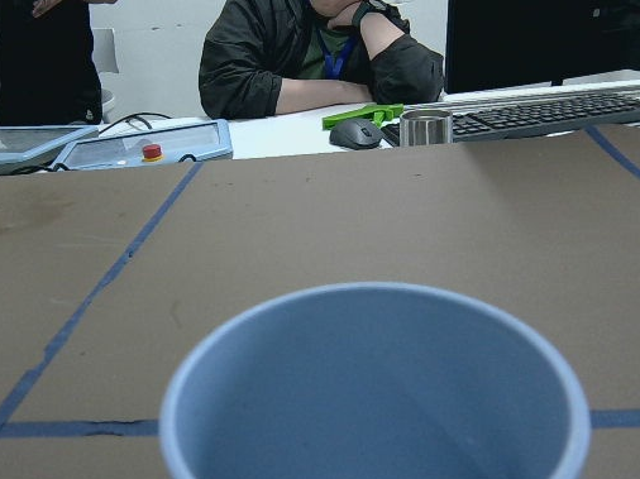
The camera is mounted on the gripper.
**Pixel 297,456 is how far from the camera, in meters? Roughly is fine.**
around 0.16 meters

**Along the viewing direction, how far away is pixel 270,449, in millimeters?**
around 157 millimeters

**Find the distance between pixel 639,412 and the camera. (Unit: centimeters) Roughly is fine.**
around 25 centimeters

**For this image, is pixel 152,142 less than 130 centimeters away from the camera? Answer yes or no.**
yes

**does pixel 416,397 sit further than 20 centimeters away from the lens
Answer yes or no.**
no

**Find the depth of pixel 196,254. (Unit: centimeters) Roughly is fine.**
around 43 centimeters

